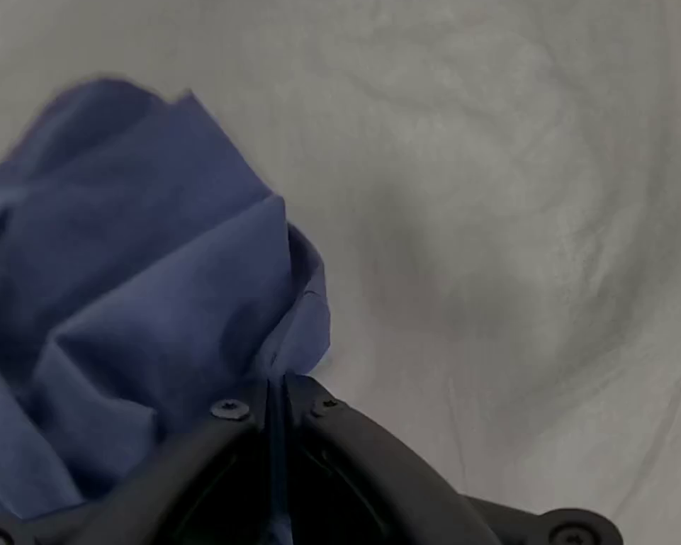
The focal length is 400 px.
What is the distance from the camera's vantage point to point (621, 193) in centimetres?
16.9

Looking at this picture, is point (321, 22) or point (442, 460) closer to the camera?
point (442, 460)

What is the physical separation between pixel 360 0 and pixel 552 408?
0.242m

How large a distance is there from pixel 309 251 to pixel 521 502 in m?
0.127

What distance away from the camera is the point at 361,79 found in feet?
0.619

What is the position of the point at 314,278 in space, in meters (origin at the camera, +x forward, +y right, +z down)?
(0.152, -0.010, 0.002)

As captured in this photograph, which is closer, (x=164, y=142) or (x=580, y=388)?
(x=580, y=388)

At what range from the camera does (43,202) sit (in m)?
0.150

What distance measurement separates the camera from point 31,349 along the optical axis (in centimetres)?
13.3

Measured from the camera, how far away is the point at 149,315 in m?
0.133

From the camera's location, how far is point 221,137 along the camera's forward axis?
0.561ft

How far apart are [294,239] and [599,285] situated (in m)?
0.132

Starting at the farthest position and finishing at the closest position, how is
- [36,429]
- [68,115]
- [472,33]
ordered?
[472,33], [68,115], [36,429]

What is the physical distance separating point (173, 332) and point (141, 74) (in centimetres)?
15.3

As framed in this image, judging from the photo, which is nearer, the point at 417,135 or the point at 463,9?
the point at 417,135

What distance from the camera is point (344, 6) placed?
0.690 feet

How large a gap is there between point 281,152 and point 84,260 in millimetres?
99

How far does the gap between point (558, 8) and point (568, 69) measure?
0.069 m

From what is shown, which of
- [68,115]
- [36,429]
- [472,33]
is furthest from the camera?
[472,33]

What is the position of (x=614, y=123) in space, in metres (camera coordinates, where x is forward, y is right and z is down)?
(0.183, 0.157, -0.074)

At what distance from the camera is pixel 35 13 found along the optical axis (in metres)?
0.218

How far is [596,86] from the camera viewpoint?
19.2 centimetres

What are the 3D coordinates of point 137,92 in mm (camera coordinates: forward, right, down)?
(178, -106, -93)
